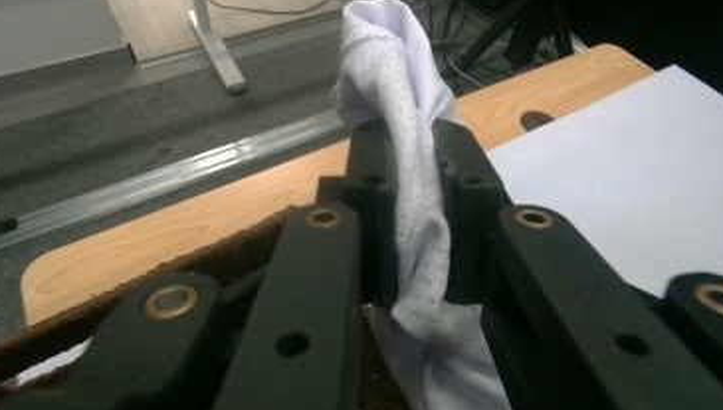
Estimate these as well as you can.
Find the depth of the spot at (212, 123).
approximately 137.2 cm
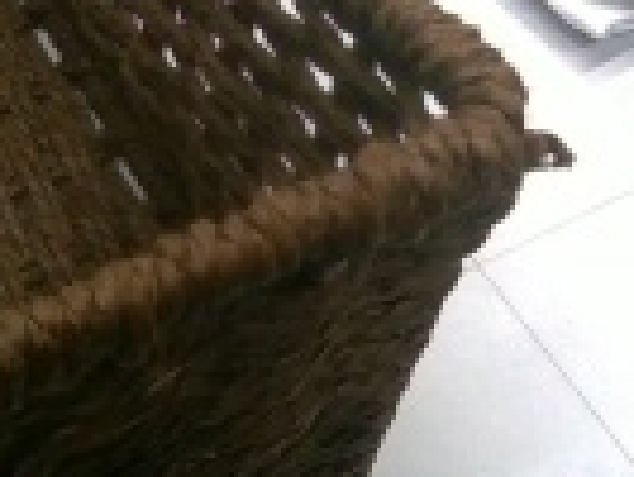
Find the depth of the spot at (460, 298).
approximately 25.4 cm
